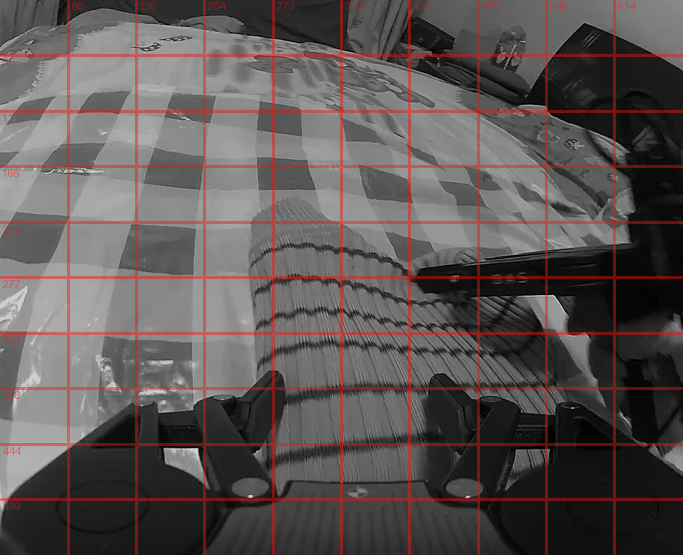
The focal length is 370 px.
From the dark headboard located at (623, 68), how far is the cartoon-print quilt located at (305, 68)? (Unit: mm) 1141 millimetres
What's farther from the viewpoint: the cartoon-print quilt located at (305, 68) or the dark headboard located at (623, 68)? the dark headboard
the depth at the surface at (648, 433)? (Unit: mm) 155 millimetres
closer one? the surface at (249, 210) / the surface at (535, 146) the surface at (249, 210)
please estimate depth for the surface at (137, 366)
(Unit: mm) 175 millimetres
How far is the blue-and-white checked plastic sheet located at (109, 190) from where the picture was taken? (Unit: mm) 261 millimetres
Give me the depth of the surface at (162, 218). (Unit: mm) 267 millimetres
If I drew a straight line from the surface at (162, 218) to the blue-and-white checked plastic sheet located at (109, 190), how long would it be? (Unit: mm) 62 millimetres
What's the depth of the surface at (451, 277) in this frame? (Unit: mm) 209 millimetres
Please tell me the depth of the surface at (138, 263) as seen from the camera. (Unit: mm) 225 millimetres
